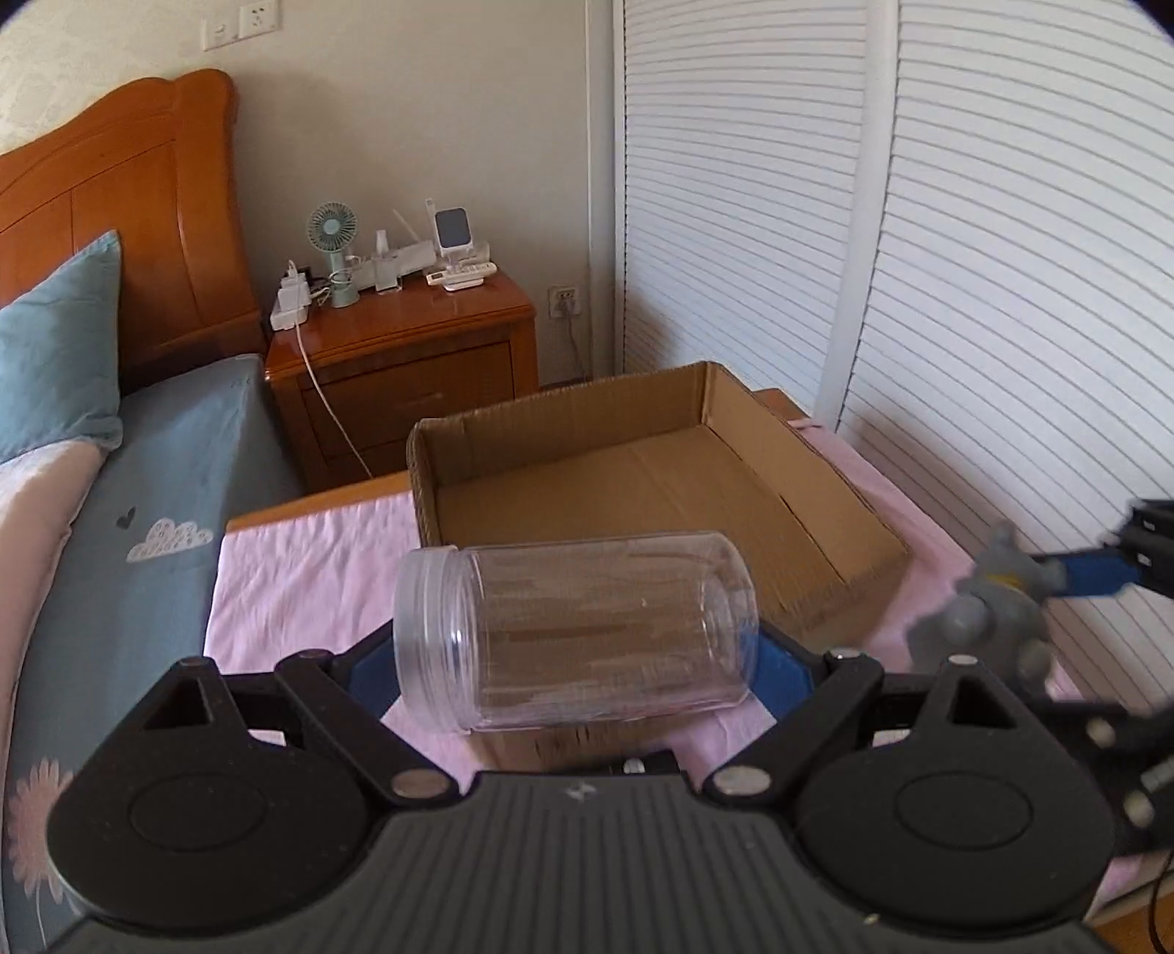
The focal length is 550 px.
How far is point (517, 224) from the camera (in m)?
1.18
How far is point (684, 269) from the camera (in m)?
1.03
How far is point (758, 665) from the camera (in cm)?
12.4
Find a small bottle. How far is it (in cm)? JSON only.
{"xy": [588, 630], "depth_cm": 11.9}
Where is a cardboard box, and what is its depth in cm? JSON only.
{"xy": [662, 452], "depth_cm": 44.7}
